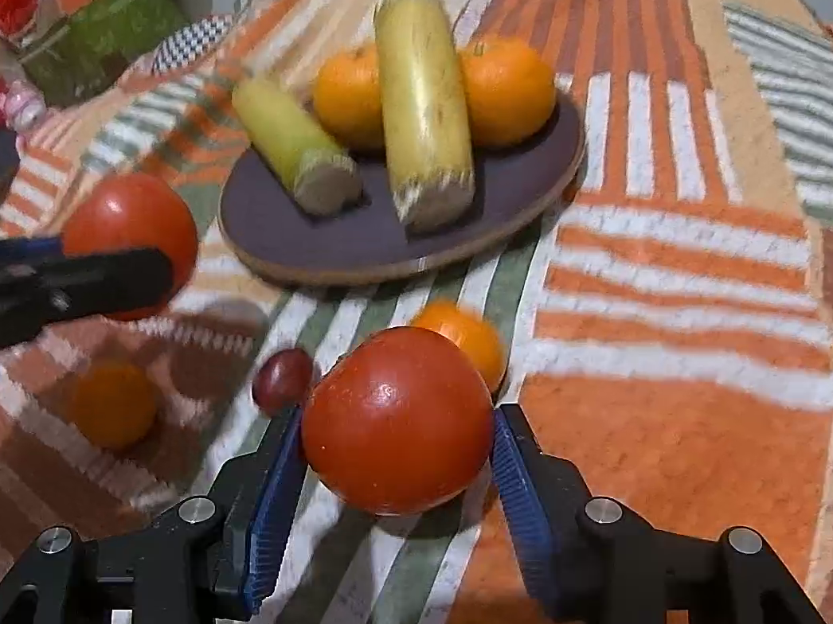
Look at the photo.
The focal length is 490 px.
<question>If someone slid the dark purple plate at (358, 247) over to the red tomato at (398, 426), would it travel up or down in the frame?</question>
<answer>Down.</answer>
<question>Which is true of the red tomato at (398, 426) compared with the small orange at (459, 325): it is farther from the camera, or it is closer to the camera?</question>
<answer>Closer.</answer>
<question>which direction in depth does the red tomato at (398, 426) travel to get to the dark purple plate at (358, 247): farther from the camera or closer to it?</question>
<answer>Farther.</answer>
